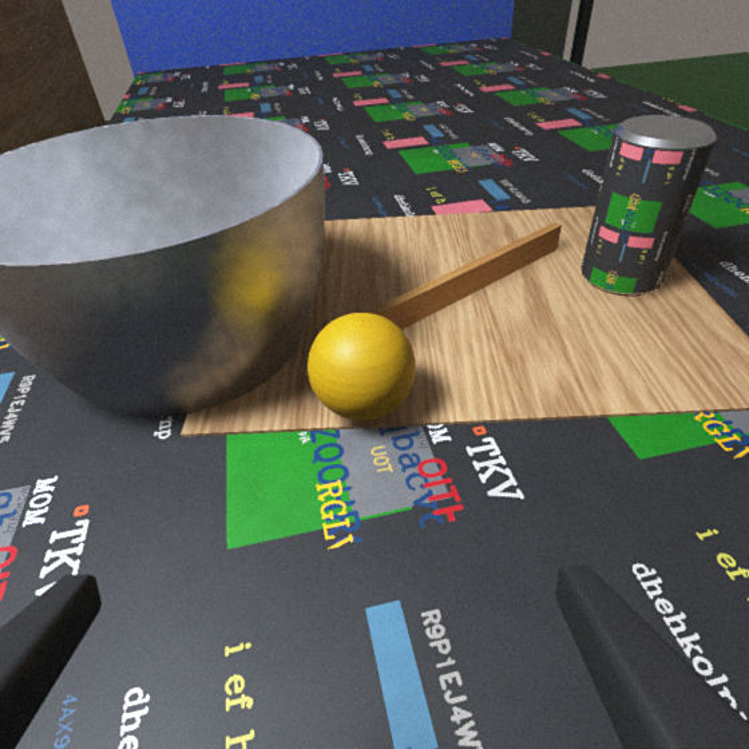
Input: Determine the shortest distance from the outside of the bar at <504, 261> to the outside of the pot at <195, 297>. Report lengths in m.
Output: 0.02 m
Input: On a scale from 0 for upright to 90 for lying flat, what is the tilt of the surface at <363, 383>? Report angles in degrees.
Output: 24 degrees
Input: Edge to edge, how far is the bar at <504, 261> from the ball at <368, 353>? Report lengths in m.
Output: 0.02 m
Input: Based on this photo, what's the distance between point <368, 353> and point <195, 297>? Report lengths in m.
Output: 0.10 m
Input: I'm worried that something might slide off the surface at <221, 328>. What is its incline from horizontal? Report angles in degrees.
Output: 78 degrees
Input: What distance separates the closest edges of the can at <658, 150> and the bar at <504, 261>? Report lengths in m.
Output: 0.03 m
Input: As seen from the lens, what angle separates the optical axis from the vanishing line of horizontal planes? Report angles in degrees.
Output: 41 degrees
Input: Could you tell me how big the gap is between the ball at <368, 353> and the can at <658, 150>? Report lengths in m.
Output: 0.20 m
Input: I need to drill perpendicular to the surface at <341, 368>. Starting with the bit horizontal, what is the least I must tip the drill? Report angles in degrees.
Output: 37 degrees
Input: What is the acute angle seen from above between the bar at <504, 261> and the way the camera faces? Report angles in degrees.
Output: 55 degrees
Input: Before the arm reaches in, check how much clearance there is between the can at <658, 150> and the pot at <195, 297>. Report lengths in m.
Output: 0.21 m
